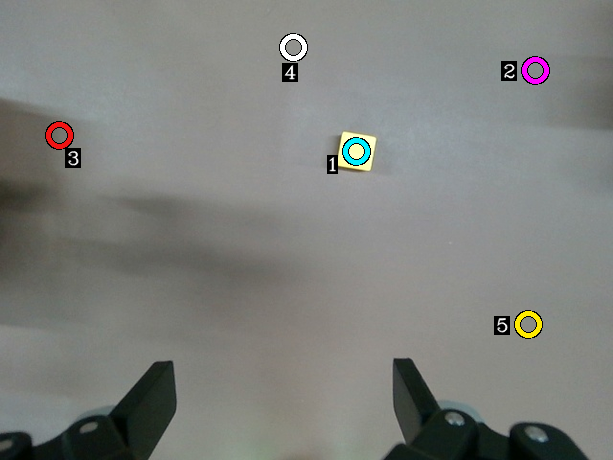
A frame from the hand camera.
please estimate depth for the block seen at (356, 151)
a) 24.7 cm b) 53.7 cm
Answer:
b)
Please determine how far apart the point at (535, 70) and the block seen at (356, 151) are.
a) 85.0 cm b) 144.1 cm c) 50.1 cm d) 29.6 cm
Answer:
d)
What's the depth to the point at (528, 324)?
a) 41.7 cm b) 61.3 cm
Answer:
b)
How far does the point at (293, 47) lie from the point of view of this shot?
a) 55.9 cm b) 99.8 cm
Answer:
a)
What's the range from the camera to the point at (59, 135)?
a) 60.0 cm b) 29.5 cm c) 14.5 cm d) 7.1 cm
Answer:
a)
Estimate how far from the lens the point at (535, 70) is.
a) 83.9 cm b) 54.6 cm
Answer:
b)
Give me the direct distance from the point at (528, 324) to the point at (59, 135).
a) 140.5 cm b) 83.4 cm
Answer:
b)
